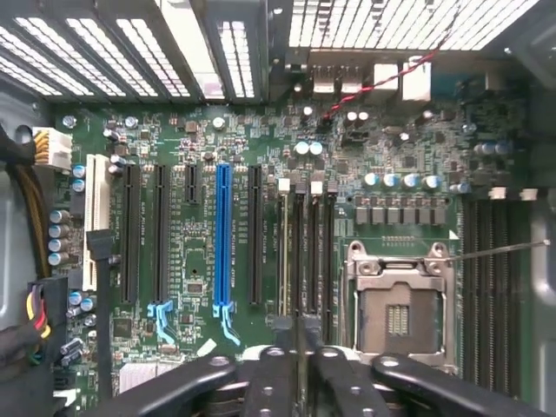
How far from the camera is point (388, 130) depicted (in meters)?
0.231

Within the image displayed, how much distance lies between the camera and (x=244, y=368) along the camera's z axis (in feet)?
0.333

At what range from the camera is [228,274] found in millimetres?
221

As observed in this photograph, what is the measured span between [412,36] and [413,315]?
0.558 ft

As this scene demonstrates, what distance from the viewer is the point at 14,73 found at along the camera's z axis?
18.6 cm

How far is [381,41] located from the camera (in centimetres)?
18.9

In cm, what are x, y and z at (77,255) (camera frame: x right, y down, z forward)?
(-13.4, 2.9, 22.8)

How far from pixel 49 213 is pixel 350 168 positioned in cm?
20.2

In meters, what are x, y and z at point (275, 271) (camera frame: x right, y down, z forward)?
(-0.001, 0.039, 0.228)

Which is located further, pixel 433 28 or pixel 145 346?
pixel 145 346

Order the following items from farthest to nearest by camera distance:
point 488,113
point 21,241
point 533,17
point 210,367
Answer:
point 488,113 → point 21,241 → point 533,17 → point 210,367

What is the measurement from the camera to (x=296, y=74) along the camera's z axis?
21.9cm

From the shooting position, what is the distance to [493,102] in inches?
9.26

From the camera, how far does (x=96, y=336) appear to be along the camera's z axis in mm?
215

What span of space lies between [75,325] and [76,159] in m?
0.111

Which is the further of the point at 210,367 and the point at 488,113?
the point at 488,113

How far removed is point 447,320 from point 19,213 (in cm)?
28.3
